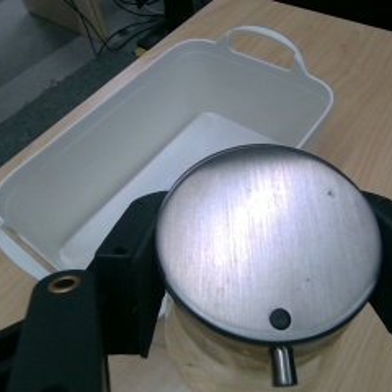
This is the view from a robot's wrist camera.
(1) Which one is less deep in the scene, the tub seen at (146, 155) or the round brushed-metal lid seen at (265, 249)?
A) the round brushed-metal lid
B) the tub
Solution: A
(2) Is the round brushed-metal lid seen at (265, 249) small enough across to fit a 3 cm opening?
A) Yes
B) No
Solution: B
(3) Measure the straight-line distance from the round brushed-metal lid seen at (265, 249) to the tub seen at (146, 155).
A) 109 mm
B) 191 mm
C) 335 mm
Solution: C
